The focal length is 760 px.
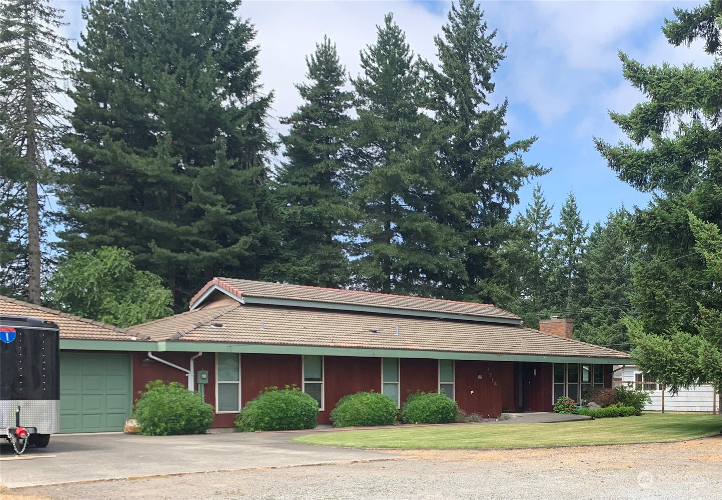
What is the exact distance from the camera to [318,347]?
2269 cm

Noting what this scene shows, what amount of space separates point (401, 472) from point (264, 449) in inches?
184

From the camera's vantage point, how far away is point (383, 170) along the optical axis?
143 ft

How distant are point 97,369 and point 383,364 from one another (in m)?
9.24

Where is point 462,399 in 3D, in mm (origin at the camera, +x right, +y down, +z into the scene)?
(3661, 5413, 27359)

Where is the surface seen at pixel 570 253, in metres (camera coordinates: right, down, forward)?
(17.31, 0.27, 62.28)

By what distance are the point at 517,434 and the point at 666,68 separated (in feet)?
38.4

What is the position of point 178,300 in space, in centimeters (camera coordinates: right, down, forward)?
(-1014, 284, 4203)

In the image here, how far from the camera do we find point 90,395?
20281 mm

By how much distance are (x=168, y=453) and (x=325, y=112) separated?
38170 mm

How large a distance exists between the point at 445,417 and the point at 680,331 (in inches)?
330

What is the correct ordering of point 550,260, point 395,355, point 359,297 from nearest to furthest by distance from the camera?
point 395,355
point 359,297
point 550,260

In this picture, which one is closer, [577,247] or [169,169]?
[169,169]

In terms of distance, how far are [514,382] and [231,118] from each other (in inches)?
914

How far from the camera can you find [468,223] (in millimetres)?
49312

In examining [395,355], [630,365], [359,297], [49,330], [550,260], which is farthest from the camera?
[550,260]

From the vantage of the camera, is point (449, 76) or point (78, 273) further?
point (449, 76)

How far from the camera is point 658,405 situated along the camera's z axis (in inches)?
1486

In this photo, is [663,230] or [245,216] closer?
[663,230]

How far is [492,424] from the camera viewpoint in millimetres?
23375

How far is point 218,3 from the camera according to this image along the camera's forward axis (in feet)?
163

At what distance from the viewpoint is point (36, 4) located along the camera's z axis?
125ft

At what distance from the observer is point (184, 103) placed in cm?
4088
